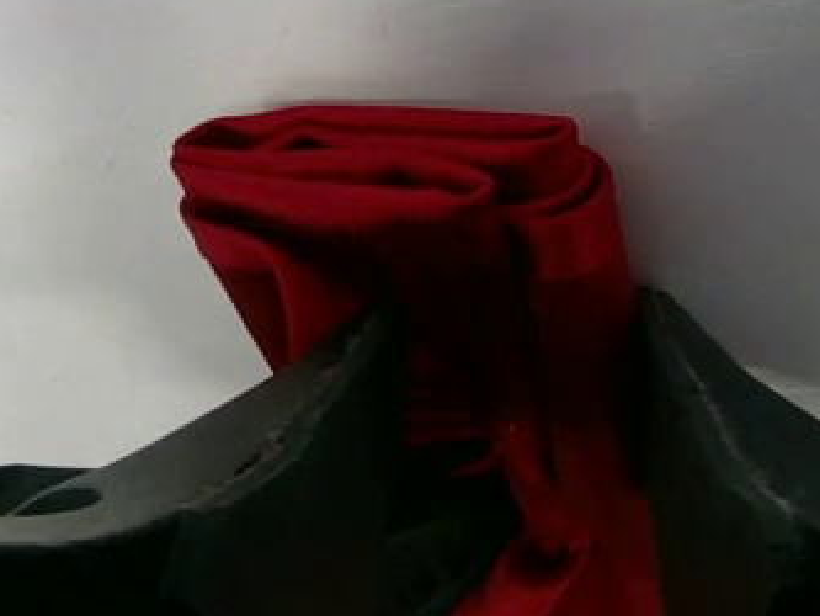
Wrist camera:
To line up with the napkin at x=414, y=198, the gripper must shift left.
